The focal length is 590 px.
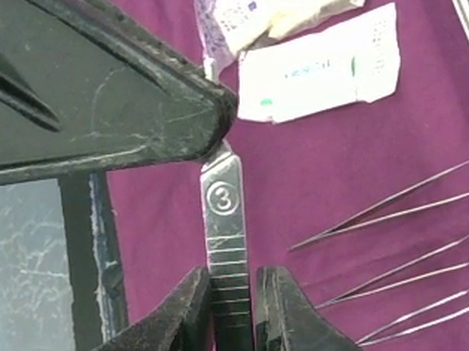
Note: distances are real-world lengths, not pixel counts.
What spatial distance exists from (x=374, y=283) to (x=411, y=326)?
1.32 inches

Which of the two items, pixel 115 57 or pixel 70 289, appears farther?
pixel 70 289

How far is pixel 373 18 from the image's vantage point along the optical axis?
1.210ft

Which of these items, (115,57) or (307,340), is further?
(115,57)

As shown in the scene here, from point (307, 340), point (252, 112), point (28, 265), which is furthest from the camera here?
point (28, 265)

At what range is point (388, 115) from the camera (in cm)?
35.6

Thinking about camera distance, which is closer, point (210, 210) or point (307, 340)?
point (307, 340)

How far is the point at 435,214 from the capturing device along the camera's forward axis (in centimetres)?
32.1

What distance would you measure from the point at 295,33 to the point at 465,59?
128 mm

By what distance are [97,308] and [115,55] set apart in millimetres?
442

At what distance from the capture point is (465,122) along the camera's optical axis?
0.32 meters

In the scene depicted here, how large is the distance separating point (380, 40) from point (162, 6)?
232 mm

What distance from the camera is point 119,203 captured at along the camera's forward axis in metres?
0.52

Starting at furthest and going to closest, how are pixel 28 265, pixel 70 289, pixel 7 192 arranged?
pixel 7 192 > pixel 28 265 > pixel 70 289

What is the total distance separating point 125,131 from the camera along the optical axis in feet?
0.41

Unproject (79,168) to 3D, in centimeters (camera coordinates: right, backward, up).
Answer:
(-3.3, -12.6, 0.1)

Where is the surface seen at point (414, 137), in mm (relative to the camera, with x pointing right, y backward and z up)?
(106, -340, 22)

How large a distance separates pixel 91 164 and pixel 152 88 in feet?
0.07

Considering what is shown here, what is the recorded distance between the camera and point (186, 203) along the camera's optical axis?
465 millimetres

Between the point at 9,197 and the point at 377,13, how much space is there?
48.4 centimetres

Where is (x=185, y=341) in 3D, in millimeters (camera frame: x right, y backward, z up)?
(-8, -94, -27)

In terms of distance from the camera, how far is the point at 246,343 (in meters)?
0.13

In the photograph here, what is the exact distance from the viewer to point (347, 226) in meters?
0.36
